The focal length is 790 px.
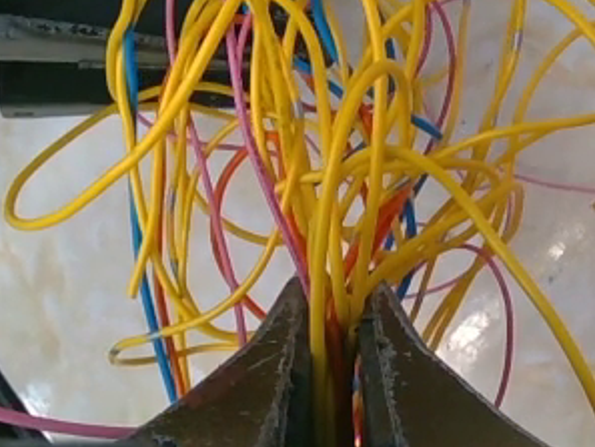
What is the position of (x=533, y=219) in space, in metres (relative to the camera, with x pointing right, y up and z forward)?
(0.081, 0.001, 0.262)

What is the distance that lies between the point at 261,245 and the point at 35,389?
0.118 m

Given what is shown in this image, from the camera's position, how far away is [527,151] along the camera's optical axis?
264 millimetres

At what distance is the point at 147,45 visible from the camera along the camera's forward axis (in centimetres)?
17.6

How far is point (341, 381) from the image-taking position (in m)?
0.095

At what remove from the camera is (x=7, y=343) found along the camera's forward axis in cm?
34.2

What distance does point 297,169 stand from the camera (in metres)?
0.133

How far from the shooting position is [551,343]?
0.258 metres

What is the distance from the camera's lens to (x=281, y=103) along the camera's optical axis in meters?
0.136

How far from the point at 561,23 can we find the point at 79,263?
0.211 meters

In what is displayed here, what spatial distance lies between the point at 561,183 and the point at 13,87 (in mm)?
173

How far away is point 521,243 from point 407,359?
0.569ft

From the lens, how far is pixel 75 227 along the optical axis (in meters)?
0.333

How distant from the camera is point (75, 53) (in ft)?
0.573

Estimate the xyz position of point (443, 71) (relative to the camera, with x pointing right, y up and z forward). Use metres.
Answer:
(0.052, 0.054, 0.275)

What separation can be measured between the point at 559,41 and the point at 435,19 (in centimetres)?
4.5

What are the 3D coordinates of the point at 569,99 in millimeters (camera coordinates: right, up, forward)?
(93, 42, 259)

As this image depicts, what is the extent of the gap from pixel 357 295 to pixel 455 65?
162mm
